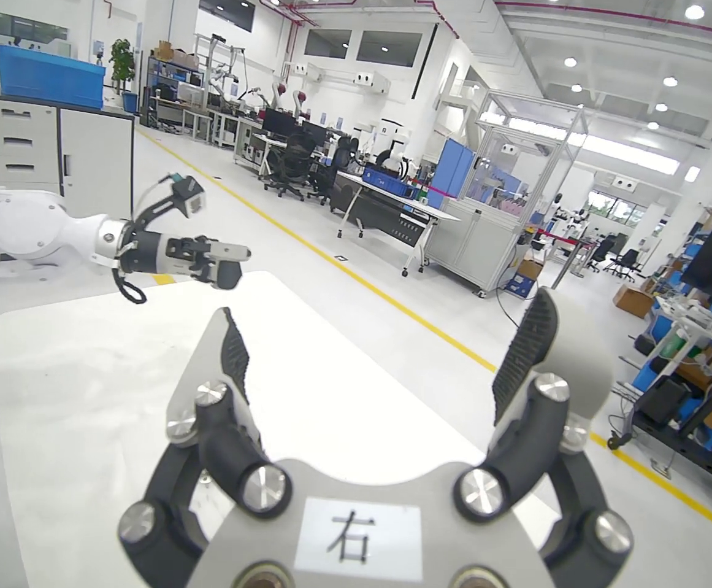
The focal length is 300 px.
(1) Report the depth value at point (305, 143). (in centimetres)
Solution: 456.9 centimetres
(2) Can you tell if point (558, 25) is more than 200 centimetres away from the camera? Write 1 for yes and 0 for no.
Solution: 1
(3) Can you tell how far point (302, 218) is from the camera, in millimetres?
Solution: 3842 millimetres
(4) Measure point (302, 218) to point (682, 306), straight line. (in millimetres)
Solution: 3796 millimetres
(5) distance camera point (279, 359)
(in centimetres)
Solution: 61.6 centimetres
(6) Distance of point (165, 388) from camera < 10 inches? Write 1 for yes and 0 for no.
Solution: 0
